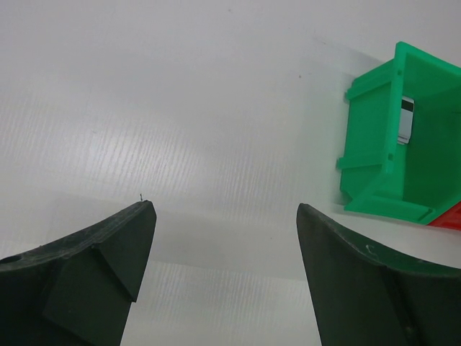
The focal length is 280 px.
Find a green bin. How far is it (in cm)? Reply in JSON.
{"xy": [408, 182], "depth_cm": 37.0}
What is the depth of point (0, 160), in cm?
24.4
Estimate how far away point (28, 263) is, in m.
0.067
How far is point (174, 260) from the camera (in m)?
0.282
